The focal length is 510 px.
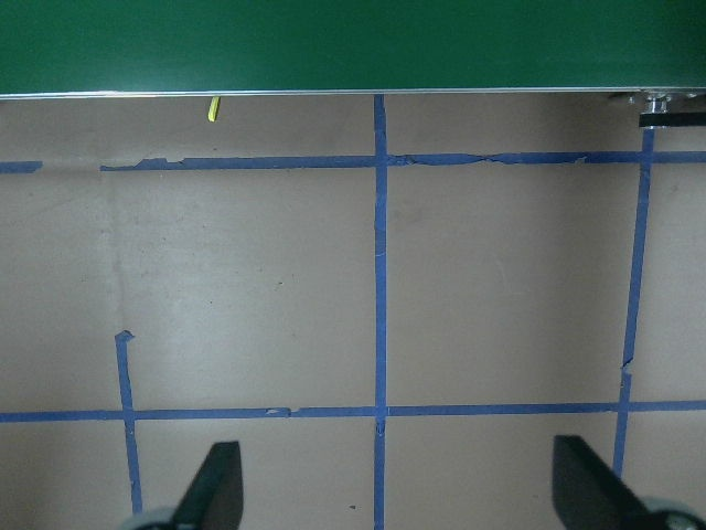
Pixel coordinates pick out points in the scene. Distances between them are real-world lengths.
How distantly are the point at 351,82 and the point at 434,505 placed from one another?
16.19 inches

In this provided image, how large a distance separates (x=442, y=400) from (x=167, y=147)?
0.347 metres

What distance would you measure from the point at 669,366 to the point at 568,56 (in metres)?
0.312

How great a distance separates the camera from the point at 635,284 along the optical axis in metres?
0.477

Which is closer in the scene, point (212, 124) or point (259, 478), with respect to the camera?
point (212, 124)

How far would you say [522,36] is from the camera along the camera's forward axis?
0.377 metres

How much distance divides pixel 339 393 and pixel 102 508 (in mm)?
270

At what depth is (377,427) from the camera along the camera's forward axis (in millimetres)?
500

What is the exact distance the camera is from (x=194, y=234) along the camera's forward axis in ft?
1.524

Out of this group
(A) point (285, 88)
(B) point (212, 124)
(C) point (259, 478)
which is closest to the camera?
(A) point (285, 88)

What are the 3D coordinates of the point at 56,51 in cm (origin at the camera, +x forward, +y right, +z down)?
(37.1, -22.0, -15.6)

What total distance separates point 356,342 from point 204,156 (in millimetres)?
220

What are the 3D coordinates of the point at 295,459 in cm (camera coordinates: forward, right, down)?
(50.6, -6.2, 19.4)

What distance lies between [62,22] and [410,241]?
32.1 cm

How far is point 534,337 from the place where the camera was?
485 mm

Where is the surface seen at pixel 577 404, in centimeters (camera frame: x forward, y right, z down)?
(49.8, 21.5, 13.7)

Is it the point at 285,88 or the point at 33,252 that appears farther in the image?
the point at 33,252

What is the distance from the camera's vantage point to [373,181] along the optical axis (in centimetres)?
45.7

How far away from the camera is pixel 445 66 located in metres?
0.379

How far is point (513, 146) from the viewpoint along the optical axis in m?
0.453

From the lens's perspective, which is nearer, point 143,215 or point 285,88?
point 285,88

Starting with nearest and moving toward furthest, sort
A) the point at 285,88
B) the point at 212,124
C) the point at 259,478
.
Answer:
the point at 285,88, the point at 212,124, the point at 259,478

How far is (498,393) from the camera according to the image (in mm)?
495
